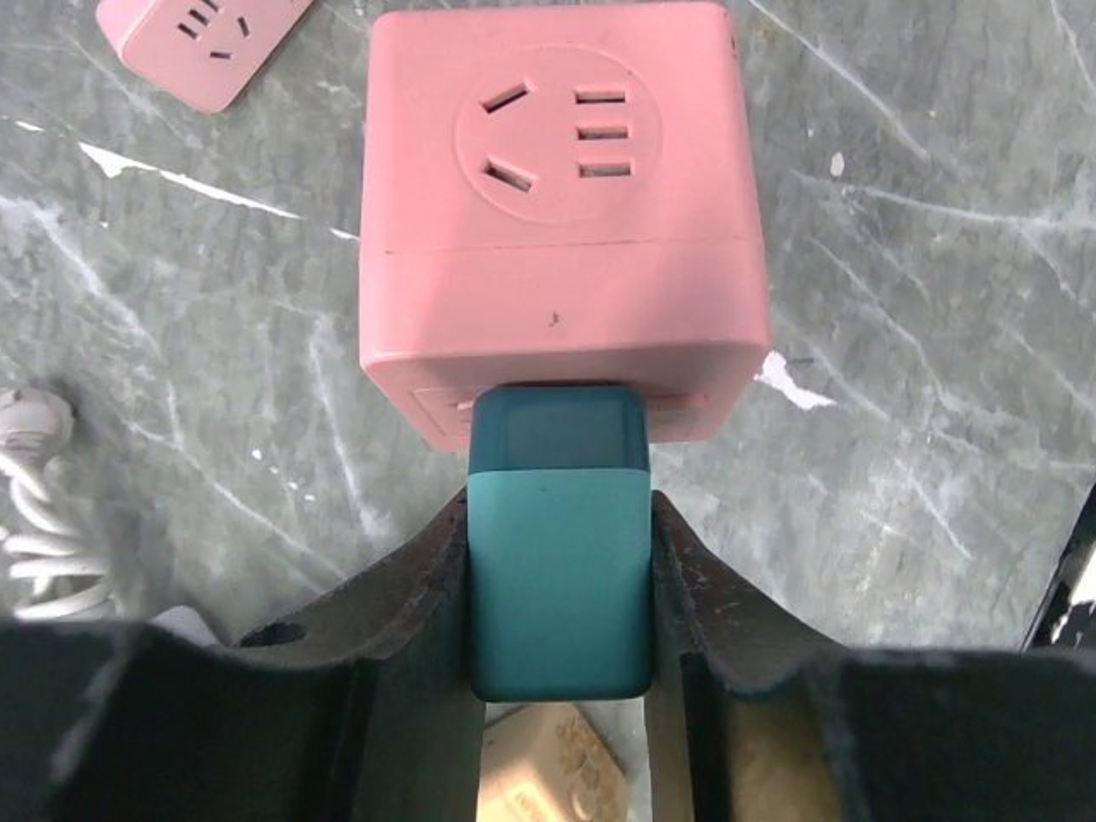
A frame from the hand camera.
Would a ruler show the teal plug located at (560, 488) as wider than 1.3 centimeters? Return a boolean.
True
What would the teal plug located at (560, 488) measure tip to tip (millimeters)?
About 45 millimeters.
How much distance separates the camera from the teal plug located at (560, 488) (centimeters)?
About 10.8 centimeters.
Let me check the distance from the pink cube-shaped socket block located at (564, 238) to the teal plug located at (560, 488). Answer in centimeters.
About 3.6 centimeters.
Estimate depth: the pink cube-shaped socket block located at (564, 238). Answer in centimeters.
About 10.4 centimeters.
